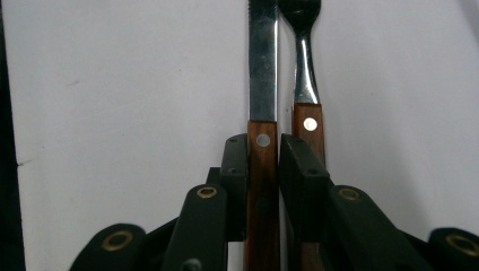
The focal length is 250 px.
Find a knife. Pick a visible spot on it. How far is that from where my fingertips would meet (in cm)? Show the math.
Where the fingertips would meet: pixel (258, 149), depth ≈ 11.2 cm
Knife: pixel (261, 242), depth ≈ 8.3 cm
Ahead = object depth - fingertip depth = 8.3 - 11.2 = -2.9 cm
Right of the fingertips ≈ -0.1 cm
Down from the fingertips ≈ 3.0 cm
Total distance = √(ahead² + right² + down²) = √((-2.9)² + (-0.1)² + 3.0²) = 4.2 cm
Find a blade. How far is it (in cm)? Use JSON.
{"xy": [261, 19], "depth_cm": 12.1}
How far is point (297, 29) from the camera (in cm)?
12.4
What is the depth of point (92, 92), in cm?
11.8
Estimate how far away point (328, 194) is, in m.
0.067
